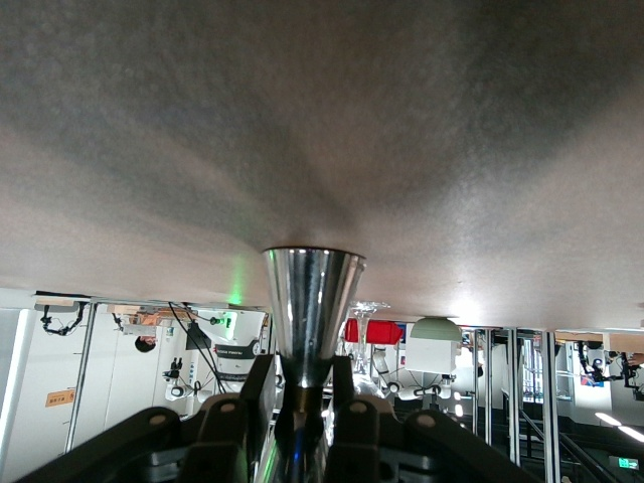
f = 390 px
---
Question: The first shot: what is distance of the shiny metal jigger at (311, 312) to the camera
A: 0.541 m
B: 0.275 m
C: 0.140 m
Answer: C

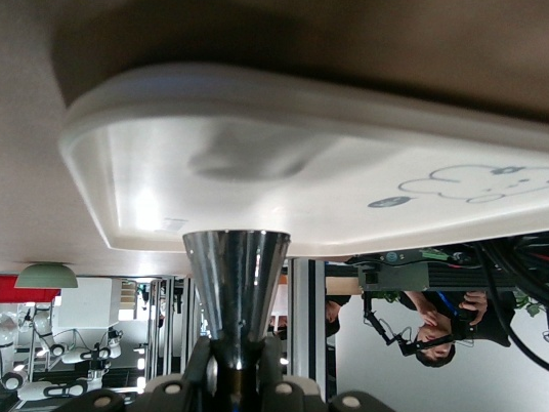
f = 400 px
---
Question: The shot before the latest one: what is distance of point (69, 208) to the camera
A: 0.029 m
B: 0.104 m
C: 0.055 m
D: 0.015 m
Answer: B

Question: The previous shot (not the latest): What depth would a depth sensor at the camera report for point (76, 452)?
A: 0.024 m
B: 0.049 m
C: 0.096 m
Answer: C

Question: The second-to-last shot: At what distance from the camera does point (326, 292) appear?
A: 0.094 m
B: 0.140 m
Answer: B

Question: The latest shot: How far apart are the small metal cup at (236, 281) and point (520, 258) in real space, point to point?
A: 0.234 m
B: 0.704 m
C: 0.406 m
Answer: A

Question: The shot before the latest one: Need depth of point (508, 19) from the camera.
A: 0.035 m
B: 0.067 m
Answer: A

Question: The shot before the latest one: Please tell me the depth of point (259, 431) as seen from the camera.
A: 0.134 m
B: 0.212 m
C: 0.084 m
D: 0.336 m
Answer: A

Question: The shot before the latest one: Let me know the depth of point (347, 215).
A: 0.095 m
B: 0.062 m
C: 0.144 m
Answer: A

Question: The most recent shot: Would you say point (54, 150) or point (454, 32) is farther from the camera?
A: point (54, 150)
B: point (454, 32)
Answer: A

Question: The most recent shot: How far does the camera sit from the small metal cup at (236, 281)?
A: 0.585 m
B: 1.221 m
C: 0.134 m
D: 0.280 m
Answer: C

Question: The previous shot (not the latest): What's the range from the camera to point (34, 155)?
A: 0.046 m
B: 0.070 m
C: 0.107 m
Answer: B

